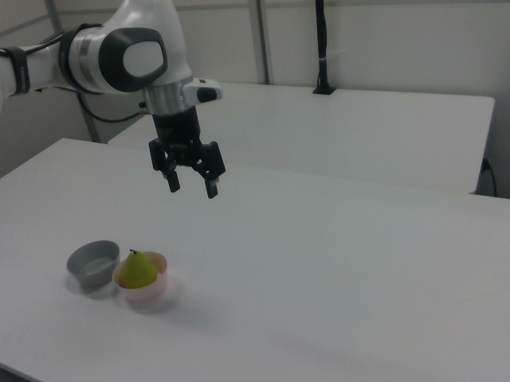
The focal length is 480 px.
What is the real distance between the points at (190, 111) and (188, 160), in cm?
8.5
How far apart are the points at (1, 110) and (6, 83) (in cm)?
9.8
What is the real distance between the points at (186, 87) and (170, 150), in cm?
13.0
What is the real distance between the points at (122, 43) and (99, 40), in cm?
3.2
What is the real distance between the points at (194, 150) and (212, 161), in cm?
4.0
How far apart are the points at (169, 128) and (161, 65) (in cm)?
11.7
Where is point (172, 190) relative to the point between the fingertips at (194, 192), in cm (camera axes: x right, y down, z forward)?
-4.2, -0.4, 1.4
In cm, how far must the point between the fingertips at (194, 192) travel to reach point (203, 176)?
6.6
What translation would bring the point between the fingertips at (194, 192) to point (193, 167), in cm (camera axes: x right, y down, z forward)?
0.6, -4.5, -5.7
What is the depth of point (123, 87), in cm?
69.7
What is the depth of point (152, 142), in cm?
87.8
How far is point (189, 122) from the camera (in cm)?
81.2
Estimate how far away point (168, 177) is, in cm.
90.2
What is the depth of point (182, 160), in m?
0.858
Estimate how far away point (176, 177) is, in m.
0.918
